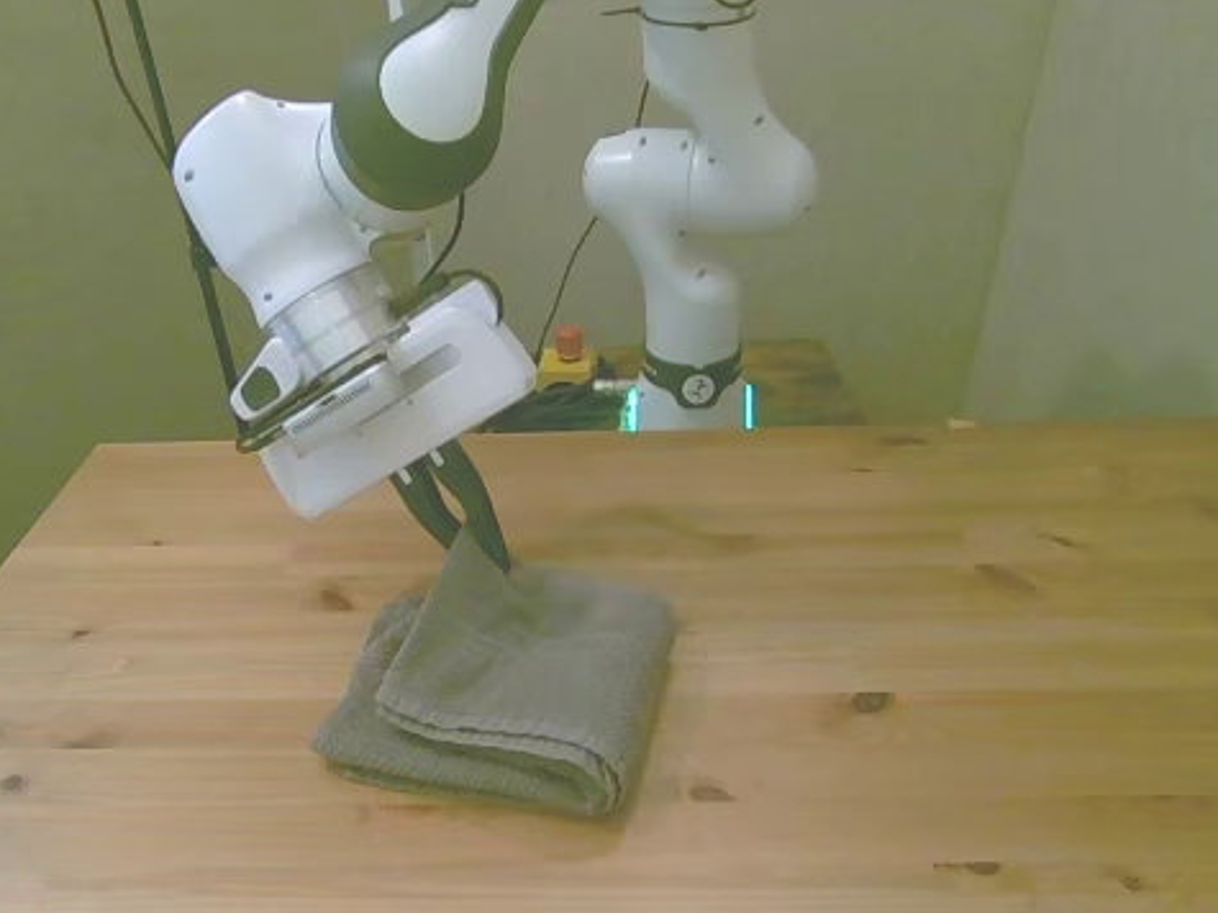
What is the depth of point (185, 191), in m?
0.627
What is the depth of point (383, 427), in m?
0.673
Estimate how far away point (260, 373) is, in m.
0.661
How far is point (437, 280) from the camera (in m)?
0.644
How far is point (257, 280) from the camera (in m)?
0.635
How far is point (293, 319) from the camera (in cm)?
63.2
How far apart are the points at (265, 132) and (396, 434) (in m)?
0.203
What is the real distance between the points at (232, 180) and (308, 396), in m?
0.140
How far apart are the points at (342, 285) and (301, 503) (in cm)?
15.9
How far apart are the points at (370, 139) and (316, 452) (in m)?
0.214
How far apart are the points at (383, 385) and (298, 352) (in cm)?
5.8
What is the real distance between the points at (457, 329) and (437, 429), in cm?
6.8
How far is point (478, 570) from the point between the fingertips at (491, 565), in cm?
1.3
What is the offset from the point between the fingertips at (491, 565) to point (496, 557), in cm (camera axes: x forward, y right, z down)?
-1.3, 0.4, -0.6
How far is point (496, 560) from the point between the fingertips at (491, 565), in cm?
1.5
